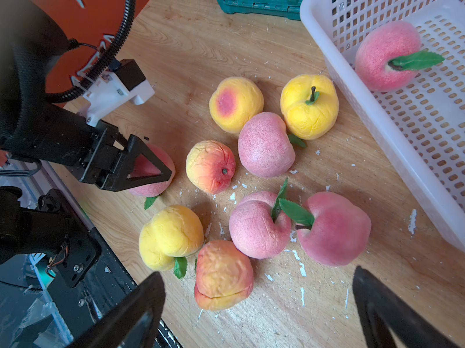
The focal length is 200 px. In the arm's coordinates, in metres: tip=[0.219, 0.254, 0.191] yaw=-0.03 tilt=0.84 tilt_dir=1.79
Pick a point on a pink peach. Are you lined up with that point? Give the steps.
Pink peach: pixel (260, 236)
Where the gripper would land if it went straight down: (295, 259)
Offset right in the picture: about -0.029 m
Offset up in the picture: about 0.025 m
Picture right, in the arm's axes = (cos(yaw), sin(yaw)) = (cos(-0.03), sin(-0.03)) = (1.000, -0.030)
Picture up, in the arm's axes = (-sin(yaw), cos(yaw)) = (0.030, 1.000)
Move = offset right * picture right + offset up * picture up = -0.029 * (1.000, -0.030) + 0.025 * (0.030, 1.000) = (-0.028, 0.026) m
Goal = tip + move = (0.219, 0.254) + (-0.028, 0.026) = (0.191, 0.280) m
Length of the move = sqrt((-0.028)^2 + 0.026^2) = 0.038 m
Lined up (within 0.02 m)? 0.038 >= 0.02, so no
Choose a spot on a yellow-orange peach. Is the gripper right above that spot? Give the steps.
Yellow-orange peach: pixel (225, 271)
Where the gripper would land if it went straight down: (295, 259)
Offset right in the picture: about -0.071 m
Offset up in the picture: about -0.009 m
Picture right, in the arm's axes = (cos(yaw), sin(yaw)) = (cos(-0.03), sin(-0.03)) = (1.000, -0.030)
Picture up, in the arm's axes = (-sin(yaw), cos(yaw)) = (0.030, 1.000)
Move = offset right * picture right + offset up * picture up = -0.071 * (1.000, -0.030) + (-0.009) * (0.030, 1.000) = (-0.071, -0.007) m
Goal = tip + move = (0.219, 0.254) + (-0.071, -0.007) = (0.148, 0.247) m
Length of the move = sqrt((-0.071)^2 + (-0.007)^2) = 0.071 m
Lined up (within 0.02 m)? 0.071 >= 0.02, so no
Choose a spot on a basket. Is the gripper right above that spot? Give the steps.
Basket: pixel (455, 128)
Where the gripper would land if it went straight down: (295, 259)
Offset right in the picture: about 0.209 m
Offset up in the picture: about 0.147 m
Picture right, in the arm's axes = (cos(yaw), sin(yaw)) = (cos(-0.03), sin(-0.03)) = (1.000, -0.030)
Picture up, in the arm's axes = (-sin(yaw), cos(yaw)) = (0.030, 1.000)
Move = offset right * picture right + offset up * picture up = 0.209 * (1.000, -0.030) + 0.147 * (0.030, 1.000) = (0.213, 0.141) m
Goal = tip + move = (0.219, 0.254) + (0.213, 0.141) = (0.432, 0.395) m
Length of the move = sqrt(0.213^2 + 0.141^2) = 0.255 m
Lined up (within 0.02 m)? 0.255 >= 0.02, so no
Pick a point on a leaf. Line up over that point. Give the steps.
Leaf: pixel (423, 59)
Where the gripper would land if it went straight down: (295, 259)
Offset right in the picture: about 0.155 m
Offset up in the picture: about 0.195 m
Picture right, in the arm's axes = (cos(yaw), sin(yaw)) = (cos(-0.03), sin(-0.03)) = (1.000, -0.030)
Picture up, in the arm's axes = (-sin(yaw), cos(yaw)) = (0.030, 1.000)
Move = offset right * picture right + offset up * picture up = 0.155 * (1.000, -0.030) + 0.195 * (0.030, 1.000) = (0.161, 0.190) m
Goal = tip + move = (0.219, 0.254) + (0.161, 0.190) = (0.380, 0.444) m
Length of the move = sqrt(0.161^2 + 0.190^2) = 0.249 m
Lined up already (within 0.02 m)? 0.249 >= 0.02, so no
